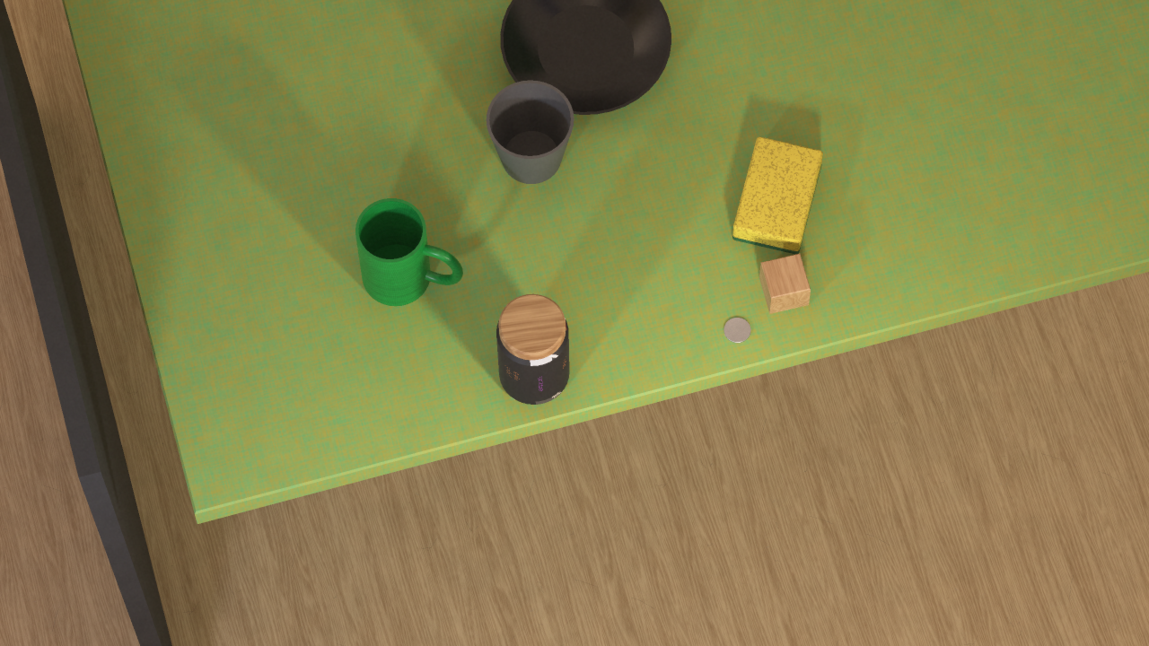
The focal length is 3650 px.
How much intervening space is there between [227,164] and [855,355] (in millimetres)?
943

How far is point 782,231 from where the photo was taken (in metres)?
3.452

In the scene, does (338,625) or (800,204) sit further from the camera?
(338,625)

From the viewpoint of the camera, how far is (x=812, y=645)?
4.030 meters

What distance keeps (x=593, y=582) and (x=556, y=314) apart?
79.9cm

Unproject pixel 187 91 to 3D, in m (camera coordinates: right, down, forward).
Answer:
(-0.376, -0.225, 3.547)

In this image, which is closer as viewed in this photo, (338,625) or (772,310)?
(772,310)

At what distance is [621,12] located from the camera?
357.2 centimetres

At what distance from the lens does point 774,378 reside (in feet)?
13.639

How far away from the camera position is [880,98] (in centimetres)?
354.0

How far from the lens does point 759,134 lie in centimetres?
352.5

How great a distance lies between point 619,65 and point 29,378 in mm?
957

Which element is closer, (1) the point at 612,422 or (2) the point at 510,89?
(2) the point at 510,89

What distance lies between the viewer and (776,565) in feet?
13.345

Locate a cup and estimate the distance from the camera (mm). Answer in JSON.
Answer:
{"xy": [530, 129], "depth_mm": 3521}

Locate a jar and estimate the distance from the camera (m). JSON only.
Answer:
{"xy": [533, 349], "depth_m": 3.307}

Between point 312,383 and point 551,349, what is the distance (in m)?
0.255

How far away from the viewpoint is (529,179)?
349.2cm

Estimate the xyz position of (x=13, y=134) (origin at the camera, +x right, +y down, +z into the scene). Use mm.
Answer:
(-511, -172, 3328)
